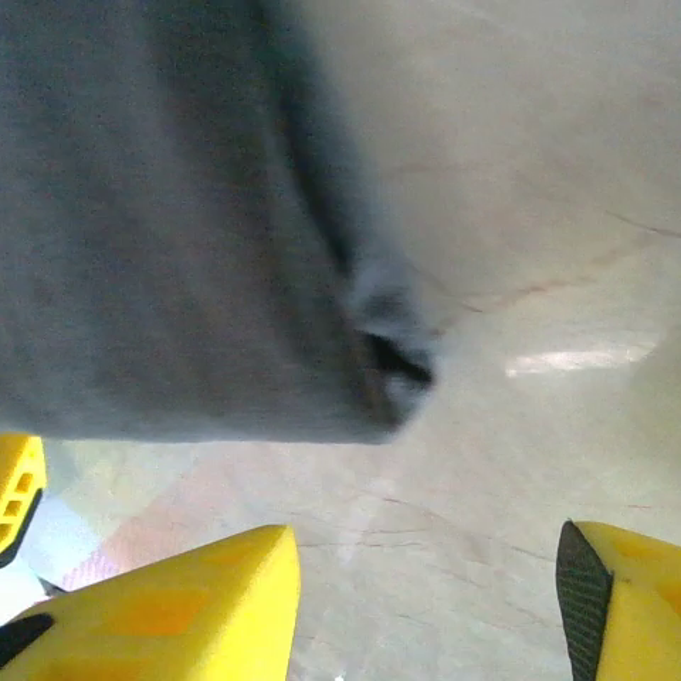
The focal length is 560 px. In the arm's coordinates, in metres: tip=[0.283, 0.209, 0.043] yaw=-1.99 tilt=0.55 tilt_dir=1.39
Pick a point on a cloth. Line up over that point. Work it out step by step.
Cloth: at (187, 273)
Spot straight below the gripper: (505, 438)
Gap right in the image ≈ -0.068 m
Gap up in the image ≈ 0.029 m
Image right, in the arm's axes = (cos(yaw), sin(yaw)) = (cos(-1.99), sin(-1.99)) = (-0.407, -0.913)
Image up, in the arm's axes = (-sin(yaw), cos(yaw)) = (0.913, -0.407)
Move = gap right × image right + gap up × image up = -0.068 × (-0.407, -0.913) + 0.029 × (0.913, -0.407) = (0.054, 0.050) m
New position = tip + move = (0.283, 0.209) + (0.054, 0.050) = (0.337, 0.259) m
Length of the move = √(0.054² + 0.050²) = 0.074 m
Lined up before the move (within 0.02 m)? 0.074 ≥ 0.02, so no
